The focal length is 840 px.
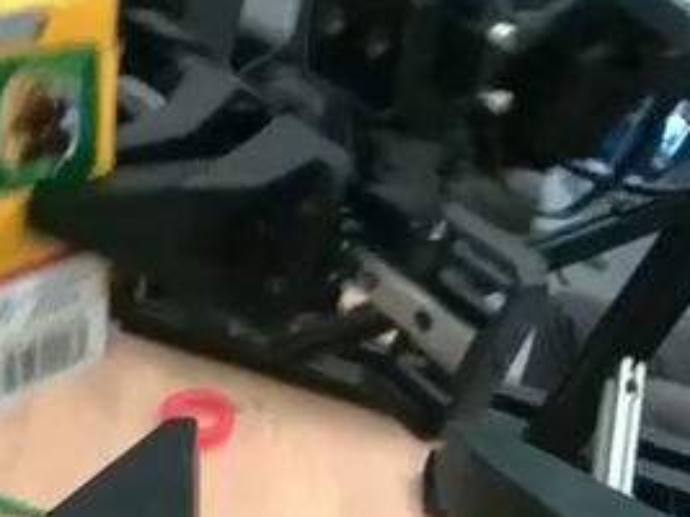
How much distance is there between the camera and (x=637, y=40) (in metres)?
0.261

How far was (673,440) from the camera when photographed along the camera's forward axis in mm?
737

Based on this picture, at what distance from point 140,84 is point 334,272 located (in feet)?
0.394

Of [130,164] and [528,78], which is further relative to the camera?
[528,78]

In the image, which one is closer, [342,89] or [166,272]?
[166,272]

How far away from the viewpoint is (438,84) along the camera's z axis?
9.74 inches

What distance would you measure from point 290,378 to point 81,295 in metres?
0.376

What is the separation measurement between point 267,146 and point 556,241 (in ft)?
1.245

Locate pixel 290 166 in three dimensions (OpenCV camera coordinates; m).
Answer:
(-0.015, -0.024, 0.219)

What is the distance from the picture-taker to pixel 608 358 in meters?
0.615

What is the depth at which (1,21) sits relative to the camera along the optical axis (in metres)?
0.169

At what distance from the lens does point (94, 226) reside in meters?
0.204

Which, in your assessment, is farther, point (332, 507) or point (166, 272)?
point (332, 507)

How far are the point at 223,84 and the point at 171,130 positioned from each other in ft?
0.093

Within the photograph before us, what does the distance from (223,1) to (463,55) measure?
0.915ft

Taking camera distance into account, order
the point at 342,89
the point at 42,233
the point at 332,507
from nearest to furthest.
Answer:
the point at 42,233 → the point at 342,89 → the point at 332,507

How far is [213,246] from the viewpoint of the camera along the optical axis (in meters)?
0.222

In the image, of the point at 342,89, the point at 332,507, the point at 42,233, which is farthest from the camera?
the point at 332,507

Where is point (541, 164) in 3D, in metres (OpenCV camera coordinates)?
(0.060, -0.029, 0.273)

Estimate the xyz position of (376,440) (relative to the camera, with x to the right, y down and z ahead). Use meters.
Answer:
(0.020, 0.125, 0.575)

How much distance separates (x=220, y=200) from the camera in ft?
0.710

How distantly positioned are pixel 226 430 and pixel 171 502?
0.437 meters

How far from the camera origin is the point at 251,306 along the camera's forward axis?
232mm
